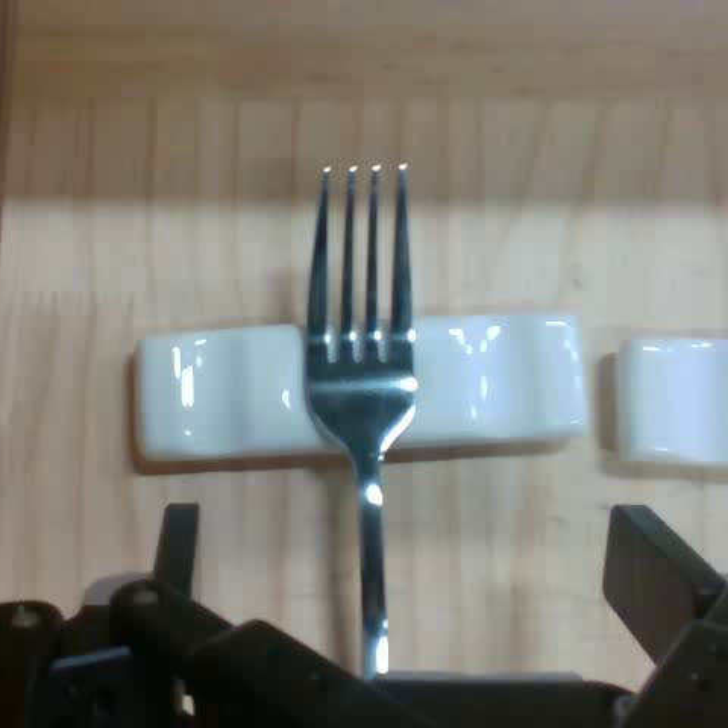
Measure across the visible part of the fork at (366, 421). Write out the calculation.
True size ≈ 2.3 cm
Endpoints: (316, 424), (410, 420)
Size in pixels = √((410 - 316)² + (424 - 420)²) = 94 px
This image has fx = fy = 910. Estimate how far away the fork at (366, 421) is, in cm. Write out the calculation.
Depth = focal length · true size / size in pixels = 910 · 2.3 / 94 = 22.3 cm
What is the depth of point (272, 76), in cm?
24.6
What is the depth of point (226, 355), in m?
0.23
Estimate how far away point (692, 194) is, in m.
0.25
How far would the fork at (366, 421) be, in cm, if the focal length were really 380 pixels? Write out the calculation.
Depth = focal length · true size / size in pixels = 380 · 2.3 / 94 = 9.3 cm
